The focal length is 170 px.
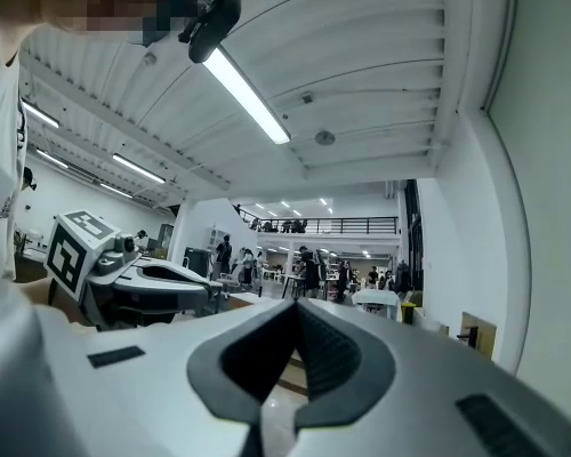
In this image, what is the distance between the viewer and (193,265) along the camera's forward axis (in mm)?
4569

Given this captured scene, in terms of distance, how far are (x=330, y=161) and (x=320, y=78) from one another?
4.575 feet

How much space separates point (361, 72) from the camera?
43.12 inches

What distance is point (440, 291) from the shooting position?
1.779 meters

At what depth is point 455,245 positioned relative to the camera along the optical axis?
1.412 m

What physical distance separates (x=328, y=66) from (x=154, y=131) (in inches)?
108.25

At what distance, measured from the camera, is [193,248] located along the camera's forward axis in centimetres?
472.9

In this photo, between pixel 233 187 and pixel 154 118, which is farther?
pixel 233 187

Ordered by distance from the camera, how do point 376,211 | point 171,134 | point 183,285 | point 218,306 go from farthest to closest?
point 376,211, point 218,306, point 171,134, point 183,285

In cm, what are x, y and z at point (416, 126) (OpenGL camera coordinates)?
(151.6, 117.3, -149.8)

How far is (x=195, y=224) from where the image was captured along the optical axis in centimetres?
481.8

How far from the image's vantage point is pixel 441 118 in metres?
1.173

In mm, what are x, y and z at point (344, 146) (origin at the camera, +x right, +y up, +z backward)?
(806, 1122, -2146)

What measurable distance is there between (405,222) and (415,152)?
3488mm

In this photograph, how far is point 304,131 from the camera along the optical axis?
2003 millimetres

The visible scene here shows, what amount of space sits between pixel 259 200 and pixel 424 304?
15.402 feet

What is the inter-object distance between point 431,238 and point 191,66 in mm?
3953

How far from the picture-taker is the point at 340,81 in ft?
4.060

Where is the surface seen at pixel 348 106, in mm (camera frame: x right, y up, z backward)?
(659, 1278, -1500)

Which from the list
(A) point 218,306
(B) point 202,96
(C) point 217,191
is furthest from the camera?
(C) point 217,191

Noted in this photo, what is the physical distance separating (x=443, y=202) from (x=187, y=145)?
156.55 inches

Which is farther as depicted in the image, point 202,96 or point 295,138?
point 295,138

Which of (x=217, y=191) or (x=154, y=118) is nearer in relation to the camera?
(x=154, y=118)
